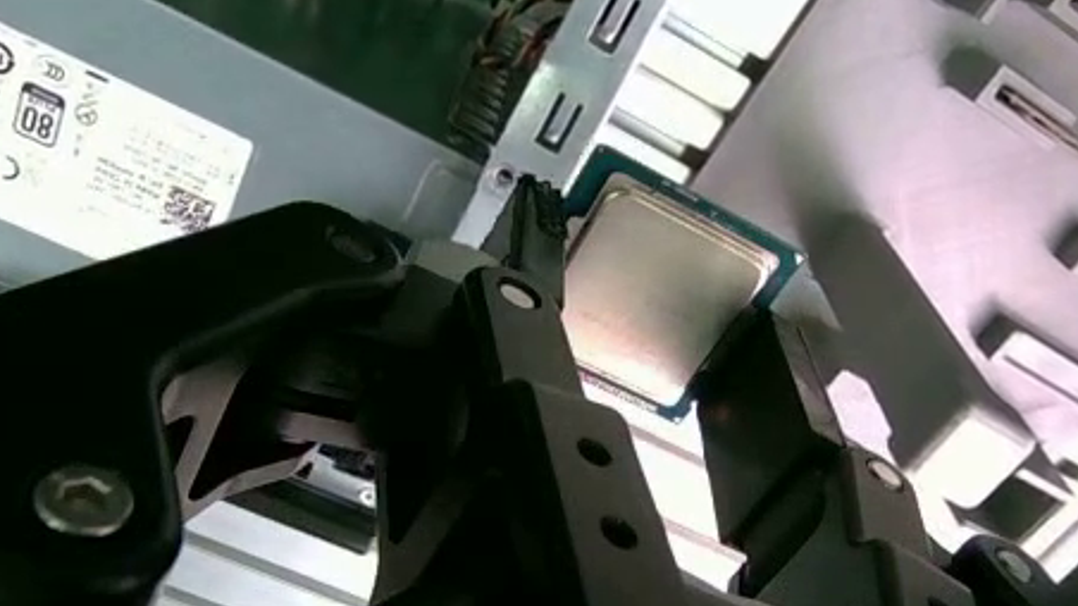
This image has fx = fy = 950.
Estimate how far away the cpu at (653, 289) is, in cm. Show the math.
Physical span: about 3.4 cm
Endpoints: (606, 381), (701, 199)
Span in the image = sqrt((701 - 606)^2 + (381 - 199)^2) = 205 px
Depth = focal length * physical span / span in the image = 950 * 3.4 / 205 = 15.8 cm
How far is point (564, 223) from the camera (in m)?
0.143
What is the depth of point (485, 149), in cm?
20.9
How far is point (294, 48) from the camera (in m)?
0.203
